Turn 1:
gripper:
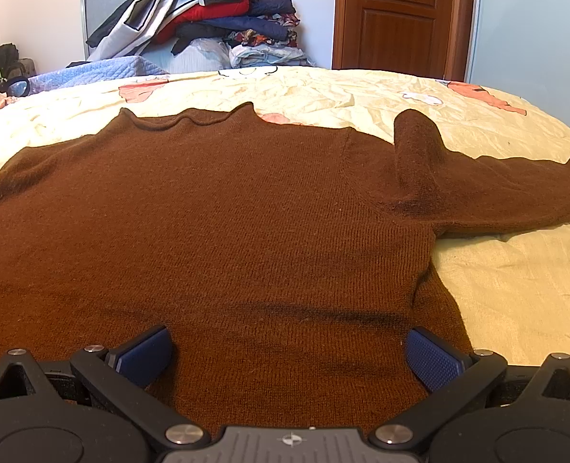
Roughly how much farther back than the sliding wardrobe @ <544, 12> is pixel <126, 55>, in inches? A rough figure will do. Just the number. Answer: 38
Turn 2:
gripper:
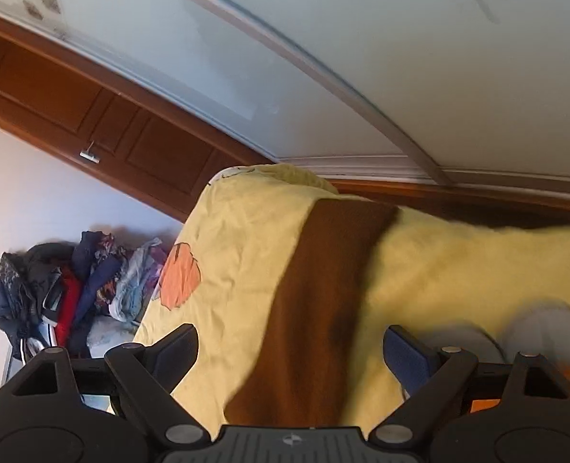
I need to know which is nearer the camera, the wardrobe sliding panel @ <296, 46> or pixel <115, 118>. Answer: wardrobe sliding panel @ <296, 46>
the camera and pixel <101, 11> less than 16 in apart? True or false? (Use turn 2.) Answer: false
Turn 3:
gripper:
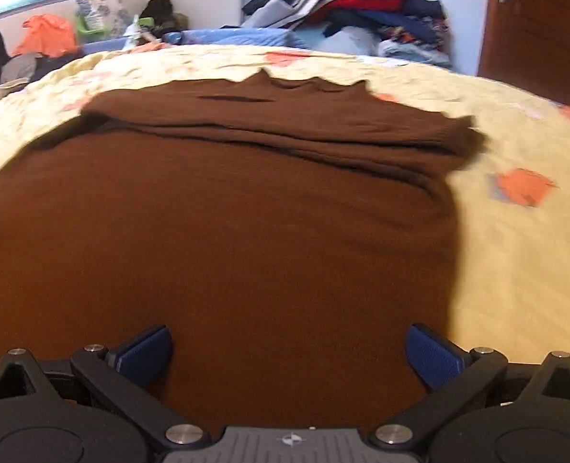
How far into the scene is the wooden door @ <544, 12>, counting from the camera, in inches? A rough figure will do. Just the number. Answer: 60
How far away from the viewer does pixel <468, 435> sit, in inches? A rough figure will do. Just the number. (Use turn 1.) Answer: 2
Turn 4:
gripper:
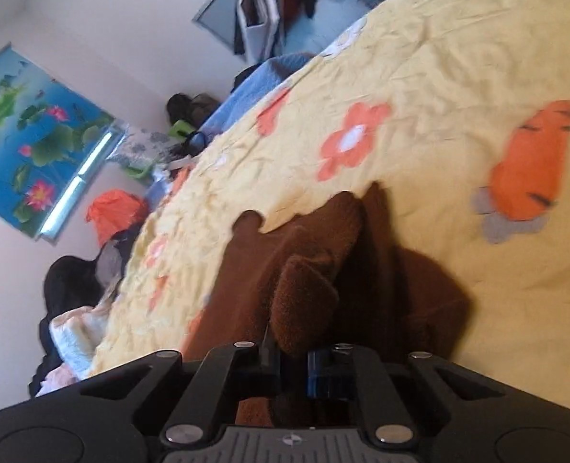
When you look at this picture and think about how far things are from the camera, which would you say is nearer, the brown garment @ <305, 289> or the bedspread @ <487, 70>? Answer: brown garment
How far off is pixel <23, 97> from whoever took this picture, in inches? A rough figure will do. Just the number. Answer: 84
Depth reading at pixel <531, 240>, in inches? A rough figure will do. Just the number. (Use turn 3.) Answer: 7
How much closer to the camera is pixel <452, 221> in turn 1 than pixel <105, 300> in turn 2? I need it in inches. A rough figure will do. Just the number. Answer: 62
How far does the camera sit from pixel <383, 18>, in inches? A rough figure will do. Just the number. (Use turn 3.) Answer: 67
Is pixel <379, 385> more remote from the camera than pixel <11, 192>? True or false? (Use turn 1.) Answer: false
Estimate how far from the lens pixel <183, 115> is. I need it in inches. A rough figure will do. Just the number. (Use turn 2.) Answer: 46
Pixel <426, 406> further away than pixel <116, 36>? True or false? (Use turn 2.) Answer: false
